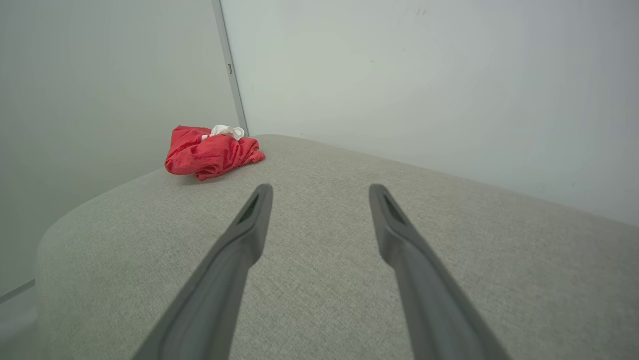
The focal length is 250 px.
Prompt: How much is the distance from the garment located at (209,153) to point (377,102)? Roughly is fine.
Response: I'd say 41 cm.

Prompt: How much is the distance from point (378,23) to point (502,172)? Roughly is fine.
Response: I'd say 41 cm.

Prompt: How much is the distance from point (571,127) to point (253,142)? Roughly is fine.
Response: I'd say 56 cm.

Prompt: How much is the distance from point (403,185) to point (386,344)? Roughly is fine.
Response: I'd say 23 cm.

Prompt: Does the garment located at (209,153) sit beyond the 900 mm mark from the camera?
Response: No

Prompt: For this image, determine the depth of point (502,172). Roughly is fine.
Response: The depth is 48 cm.

